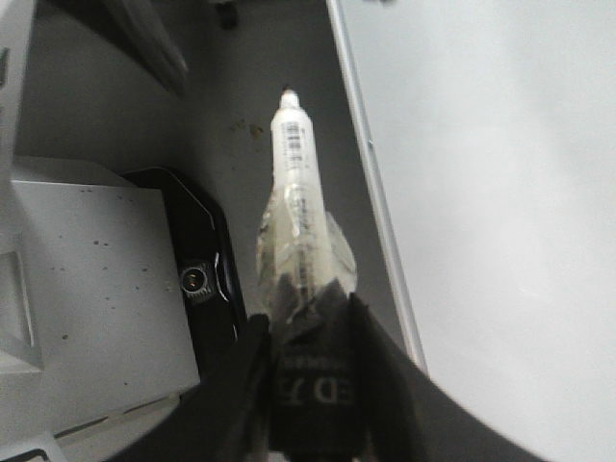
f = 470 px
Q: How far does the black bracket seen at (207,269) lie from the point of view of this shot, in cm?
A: 94.7 cm
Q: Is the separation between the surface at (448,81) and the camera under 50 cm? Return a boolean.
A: True
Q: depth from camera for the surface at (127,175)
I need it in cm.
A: 97.9 cm
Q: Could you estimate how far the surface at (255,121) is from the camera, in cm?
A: 114.6 cm
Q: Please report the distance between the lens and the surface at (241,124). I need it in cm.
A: 114.5 cm
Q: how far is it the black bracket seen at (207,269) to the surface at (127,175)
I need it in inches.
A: 10.1 in
